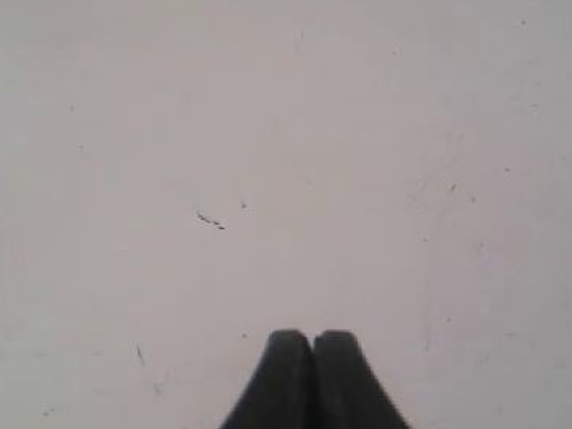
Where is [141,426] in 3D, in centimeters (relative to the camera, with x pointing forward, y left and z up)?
(25.1, 4.6, -6.8)

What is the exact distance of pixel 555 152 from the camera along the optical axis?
0.355 m

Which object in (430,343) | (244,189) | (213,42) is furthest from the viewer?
(213,42)

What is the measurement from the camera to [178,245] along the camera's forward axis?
30.9 cm

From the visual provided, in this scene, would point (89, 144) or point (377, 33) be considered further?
point (377, 33)

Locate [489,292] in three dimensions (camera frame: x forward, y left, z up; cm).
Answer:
(29.3, -7.7, -3.0)

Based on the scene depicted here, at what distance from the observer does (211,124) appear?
0.368 m

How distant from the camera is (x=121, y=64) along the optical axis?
406 mm

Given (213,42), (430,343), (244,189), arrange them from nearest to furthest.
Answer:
(430,343) < (244,189) < (213,42)

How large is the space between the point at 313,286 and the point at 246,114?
4.52 inches

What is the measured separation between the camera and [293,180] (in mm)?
339

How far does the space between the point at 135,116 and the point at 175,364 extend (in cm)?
14.8

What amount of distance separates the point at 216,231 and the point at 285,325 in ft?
0.183

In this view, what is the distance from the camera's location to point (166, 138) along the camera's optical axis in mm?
359

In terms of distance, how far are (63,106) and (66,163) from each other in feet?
0.147

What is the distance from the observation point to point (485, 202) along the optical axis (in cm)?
32.9

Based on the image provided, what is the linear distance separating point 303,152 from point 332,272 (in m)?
0.075

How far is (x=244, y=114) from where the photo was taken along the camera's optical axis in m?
0.374

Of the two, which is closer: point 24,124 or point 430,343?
point 430,343

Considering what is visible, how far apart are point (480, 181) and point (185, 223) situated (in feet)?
0.429

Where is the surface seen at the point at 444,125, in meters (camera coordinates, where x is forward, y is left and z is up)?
(0.369, -0.077, 0.043)

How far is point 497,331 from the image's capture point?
27.9cm

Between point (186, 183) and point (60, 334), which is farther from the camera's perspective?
point (186, 183)
